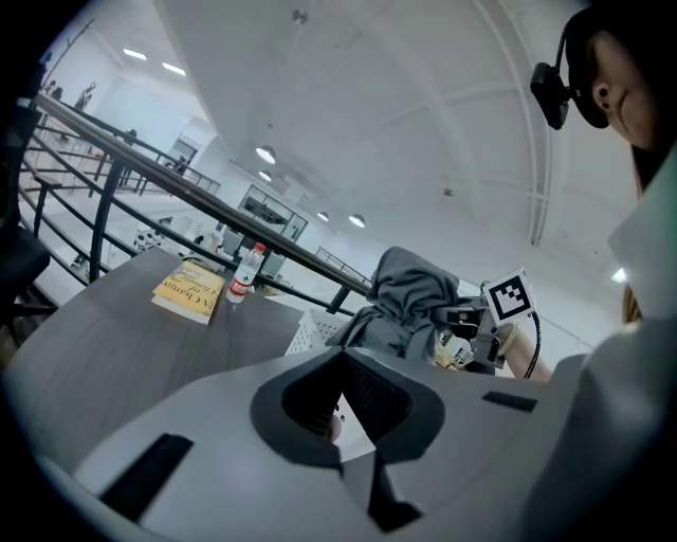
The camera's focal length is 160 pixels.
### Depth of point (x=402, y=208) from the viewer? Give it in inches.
Maybe 163.8in.

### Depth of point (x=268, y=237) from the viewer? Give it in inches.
Maybe 26.6in.

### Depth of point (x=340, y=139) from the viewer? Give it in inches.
Maybe 121.1in.

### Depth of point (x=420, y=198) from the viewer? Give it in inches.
Maybe 137.1in.

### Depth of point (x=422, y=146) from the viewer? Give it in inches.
Maybe 90.7in.

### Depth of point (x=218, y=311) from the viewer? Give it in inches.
Maybe 16.1in.

